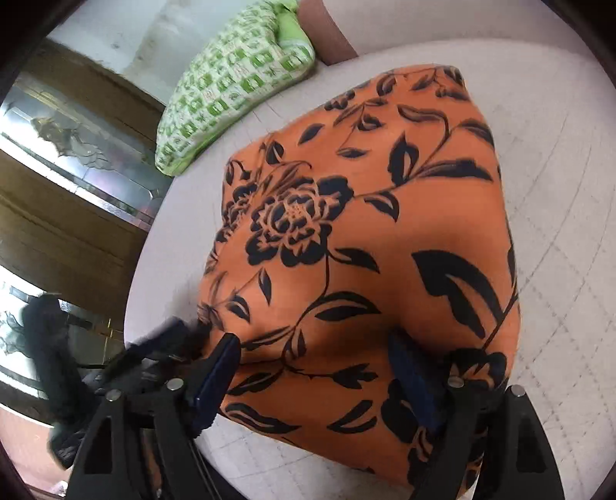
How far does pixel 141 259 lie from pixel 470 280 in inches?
28.15

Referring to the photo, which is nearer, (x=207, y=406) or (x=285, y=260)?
(x=207, y=406)

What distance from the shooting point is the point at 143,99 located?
2.066 ft

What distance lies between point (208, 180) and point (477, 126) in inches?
17.80

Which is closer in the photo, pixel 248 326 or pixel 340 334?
pixel 340 334

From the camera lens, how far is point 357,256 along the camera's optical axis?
110 mm

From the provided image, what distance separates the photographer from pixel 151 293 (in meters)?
0.38

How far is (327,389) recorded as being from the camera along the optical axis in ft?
0.35

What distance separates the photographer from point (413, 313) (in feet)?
0.31

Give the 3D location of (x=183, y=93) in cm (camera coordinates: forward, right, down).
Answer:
(41.1, -32.0, -44.3)

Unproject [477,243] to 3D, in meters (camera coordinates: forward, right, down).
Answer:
(0.080, 0.069, -0.010)

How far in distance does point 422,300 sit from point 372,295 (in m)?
0.02

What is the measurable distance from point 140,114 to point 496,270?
1189 millimetres

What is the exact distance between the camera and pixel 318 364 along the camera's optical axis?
0.11 meters

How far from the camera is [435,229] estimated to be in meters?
0.09

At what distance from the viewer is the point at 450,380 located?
0.07 m

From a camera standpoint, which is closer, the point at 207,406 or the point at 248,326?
the point at 207,406

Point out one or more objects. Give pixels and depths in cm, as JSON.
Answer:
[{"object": "cloth", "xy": [366, 230], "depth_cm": 11.1}]
